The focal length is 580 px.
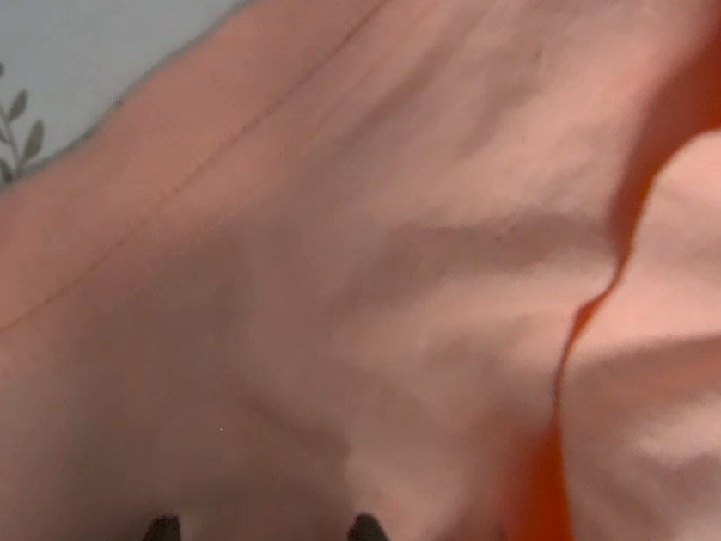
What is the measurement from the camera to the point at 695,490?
11.1cm

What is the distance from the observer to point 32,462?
0.284 ft

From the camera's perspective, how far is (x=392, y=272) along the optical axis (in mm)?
107

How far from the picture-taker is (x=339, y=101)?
4.04 inches

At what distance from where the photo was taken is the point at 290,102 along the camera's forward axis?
99mm

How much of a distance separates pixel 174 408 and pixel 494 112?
0.077 m

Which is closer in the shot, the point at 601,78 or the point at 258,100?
the point at 258,100

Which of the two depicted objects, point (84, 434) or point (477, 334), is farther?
point (477, 334)

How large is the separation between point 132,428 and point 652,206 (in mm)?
98

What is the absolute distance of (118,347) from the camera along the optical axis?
0.091m

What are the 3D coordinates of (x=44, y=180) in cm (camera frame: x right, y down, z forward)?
(-5.1, -1.3, 8.4)

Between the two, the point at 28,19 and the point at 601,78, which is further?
the point at 601,78

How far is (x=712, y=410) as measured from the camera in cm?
11.4

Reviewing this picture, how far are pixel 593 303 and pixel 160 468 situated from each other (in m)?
0.082

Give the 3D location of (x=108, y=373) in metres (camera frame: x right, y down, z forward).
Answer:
(-0.042, 0.016, 0.091)

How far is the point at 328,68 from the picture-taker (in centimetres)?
10.1

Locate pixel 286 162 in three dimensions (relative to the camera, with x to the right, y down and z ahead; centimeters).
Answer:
(-1.4, -1.8, 9.9)

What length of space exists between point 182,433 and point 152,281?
0.024 metres

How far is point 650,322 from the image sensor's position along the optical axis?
11.7 centimetres

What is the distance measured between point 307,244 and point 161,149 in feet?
0.097
